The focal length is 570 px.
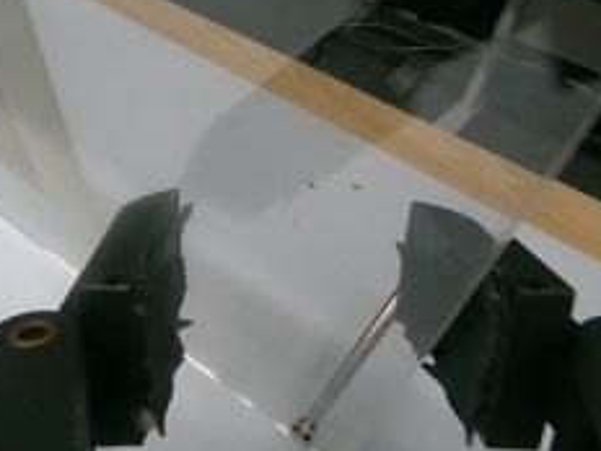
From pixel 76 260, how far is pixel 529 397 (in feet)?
0.538

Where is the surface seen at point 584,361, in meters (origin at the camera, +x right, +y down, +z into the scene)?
(0.033, 0.016, 0.071)

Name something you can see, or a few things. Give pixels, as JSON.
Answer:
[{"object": "clear acrylic stand", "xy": [418, 136]}]

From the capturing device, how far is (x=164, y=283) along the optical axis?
8.5cm

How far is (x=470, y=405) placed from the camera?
0.084 metres

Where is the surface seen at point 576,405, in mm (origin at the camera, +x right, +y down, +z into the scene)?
(33, 22, 73)

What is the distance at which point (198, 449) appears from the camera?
6.71 inches

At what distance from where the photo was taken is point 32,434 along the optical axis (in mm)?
53

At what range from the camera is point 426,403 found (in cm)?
20.3

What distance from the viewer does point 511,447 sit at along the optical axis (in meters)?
0.083

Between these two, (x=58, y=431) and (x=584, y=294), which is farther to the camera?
(x=584, y=294)

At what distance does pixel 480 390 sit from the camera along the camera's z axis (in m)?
0.082

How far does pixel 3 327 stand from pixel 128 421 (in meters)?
0.022

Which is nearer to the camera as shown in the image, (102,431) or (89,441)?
(89,441)

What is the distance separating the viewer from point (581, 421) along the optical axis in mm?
72

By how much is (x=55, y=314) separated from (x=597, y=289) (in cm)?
25.8

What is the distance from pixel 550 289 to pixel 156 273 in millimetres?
53

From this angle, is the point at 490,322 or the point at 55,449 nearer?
the point at 55,449
